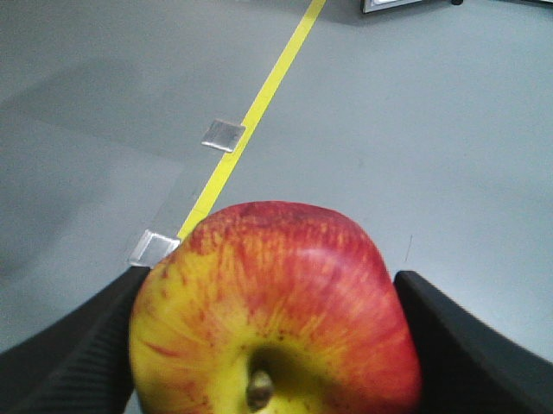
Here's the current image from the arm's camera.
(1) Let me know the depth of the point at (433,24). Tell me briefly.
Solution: Looks like 163.1 centimetres.
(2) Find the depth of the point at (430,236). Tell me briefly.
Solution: 118.4 centimetres or so.
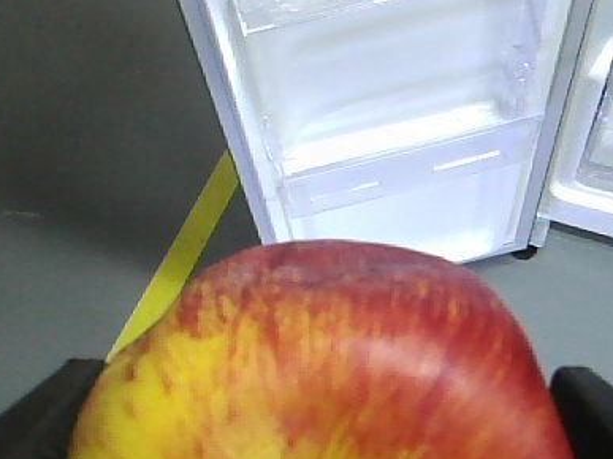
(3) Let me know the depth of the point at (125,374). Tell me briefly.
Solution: Looks like 10.1 centimetres.
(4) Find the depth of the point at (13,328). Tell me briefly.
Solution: 129.1 centimetres or so.
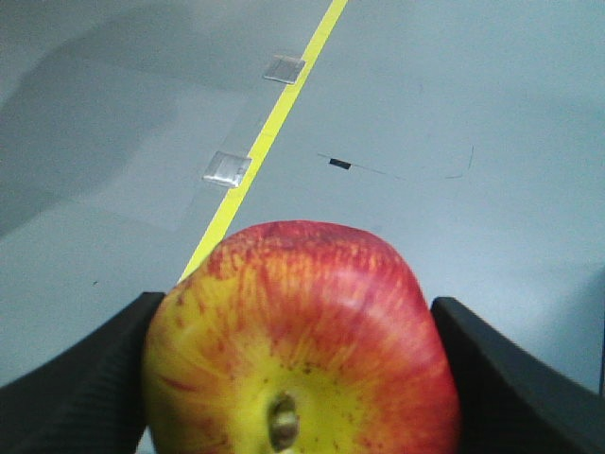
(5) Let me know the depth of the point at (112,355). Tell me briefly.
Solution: Looks like 8.9 centimetres.
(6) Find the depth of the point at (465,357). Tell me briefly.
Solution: 9.9 centimetres or so.
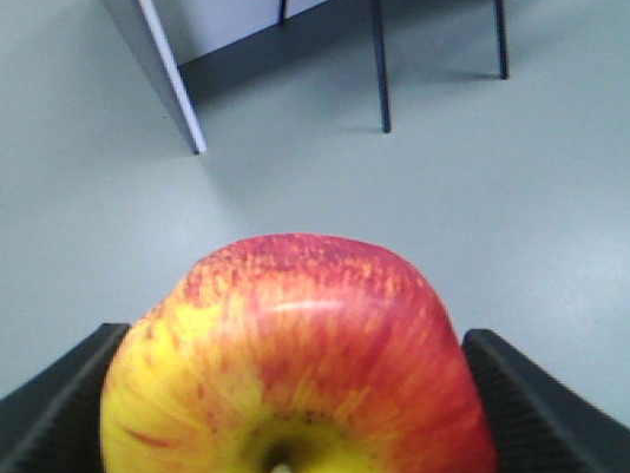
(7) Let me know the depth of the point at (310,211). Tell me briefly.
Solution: Looks like 135.9 centimetres.
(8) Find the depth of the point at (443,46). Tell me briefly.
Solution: 160.2 centimetres or so.
